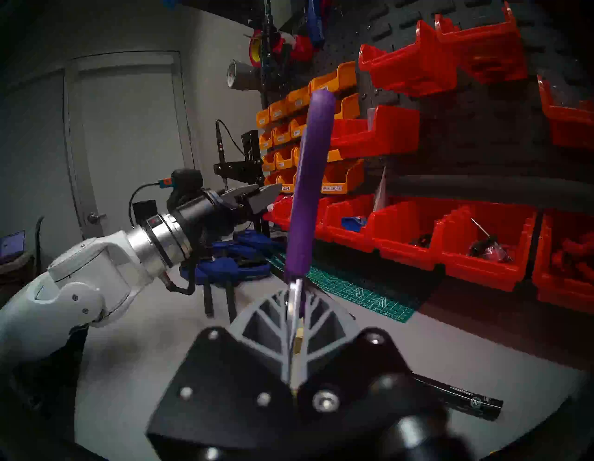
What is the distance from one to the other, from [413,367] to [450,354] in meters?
0.053

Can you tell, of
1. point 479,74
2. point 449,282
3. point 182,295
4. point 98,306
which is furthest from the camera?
point 182,295

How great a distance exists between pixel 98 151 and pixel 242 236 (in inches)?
76.11

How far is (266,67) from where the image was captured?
53.9 cm

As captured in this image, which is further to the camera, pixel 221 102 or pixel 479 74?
pixel 221 102

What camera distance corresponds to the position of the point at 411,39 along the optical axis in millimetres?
370

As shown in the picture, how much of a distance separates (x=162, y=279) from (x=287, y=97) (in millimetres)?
557

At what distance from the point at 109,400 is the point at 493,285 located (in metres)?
0.474

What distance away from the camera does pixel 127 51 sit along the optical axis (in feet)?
5.333

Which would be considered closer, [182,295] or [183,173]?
[183,173]

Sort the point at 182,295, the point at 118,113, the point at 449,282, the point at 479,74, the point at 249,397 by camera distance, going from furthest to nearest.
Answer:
1. the point at 118,113
2. the point at 182,295
3. the point at 449,282
4. the point at 479,74
5. the point at 249,397

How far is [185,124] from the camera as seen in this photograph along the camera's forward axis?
2.065 m

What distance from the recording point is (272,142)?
72.1 centimetres

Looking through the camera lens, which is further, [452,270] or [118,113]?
[118,113]

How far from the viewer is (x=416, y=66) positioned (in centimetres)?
26.3

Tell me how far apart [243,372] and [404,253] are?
296 millimetres

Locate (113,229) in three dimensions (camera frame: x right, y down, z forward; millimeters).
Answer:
(-1592, 12, 1823)

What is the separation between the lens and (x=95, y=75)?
4.965 feet

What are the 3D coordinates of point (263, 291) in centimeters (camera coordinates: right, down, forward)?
(-6.1, 12.8, 45.4)

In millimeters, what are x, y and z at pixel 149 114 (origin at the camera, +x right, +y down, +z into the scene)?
(-1307, -1034, 1862)

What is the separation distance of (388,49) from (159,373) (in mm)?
695

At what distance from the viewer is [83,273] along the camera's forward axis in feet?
0.712

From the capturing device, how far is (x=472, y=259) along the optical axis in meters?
0.233
